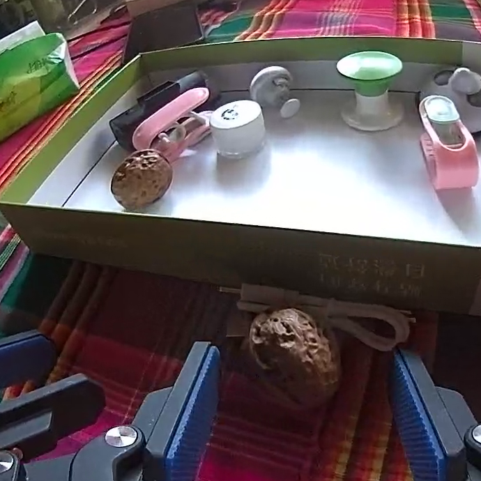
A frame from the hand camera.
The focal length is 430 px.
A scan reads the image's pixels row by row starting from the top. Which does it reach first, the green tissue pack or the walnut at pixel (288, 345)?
The green tissue pack
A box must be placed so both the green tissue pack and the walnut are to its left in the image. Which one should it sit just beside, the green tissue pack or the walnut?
The walnut
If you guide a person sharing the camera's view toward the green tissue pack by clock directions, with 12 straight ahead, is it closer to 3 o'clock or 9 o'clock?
9 o'clock
